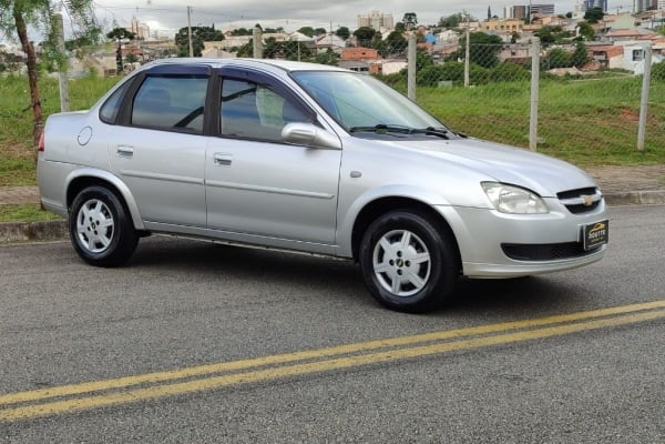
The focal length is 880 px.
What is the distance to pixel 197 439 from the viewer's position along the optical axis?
150 inches

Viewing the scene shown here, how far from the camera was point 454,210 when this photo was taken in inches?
224

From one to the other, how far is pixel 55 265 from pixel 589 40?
1376cm

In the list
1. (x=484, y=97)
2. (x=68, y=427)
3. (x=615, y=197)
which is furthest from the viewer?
(x=484, y=97)

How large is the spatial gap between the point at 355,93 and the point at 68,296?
267 centimetres

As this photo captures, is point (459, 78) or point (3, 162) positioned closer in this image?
point (3, 162)

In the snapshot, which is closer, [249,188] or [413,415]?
[413,415]

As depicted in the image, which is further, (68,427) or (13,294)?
(13,294)

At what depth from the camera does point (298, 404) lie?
423 centimetres

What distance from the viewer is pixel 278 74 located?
6684 mm

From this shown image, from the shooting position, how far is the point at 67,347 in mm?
5117

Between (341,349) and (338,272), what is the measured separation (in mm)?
2291

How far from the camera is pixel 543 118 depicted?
17688 mm

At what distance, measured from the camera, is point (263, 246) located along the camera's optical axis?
6609 mm

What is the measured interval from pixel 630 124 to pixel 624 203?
260 inches

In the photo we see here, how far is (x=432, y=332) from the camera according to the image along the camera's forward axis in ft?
18.0

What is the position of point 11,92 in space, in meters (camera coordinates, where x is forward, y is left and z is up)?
(14.75, 5.37, 2.16)

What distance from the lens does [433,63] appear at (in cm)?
1513

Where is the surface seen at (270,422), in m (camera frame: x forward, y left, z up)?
(4.00, 0.28, -0.91)

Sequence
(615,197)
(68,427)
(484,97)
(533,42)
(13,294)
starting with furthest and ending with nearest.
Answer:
1. (484,97)
2. (533,42)
3. (615,197)
4. (13,294)
5. (68,427)

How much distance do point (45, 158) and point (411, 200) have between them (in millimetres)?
3522

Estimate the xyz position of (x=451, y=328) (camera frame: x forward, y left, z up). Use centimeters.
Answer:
(558, -75, -67)

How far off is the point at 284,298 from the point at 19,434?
2732 mm
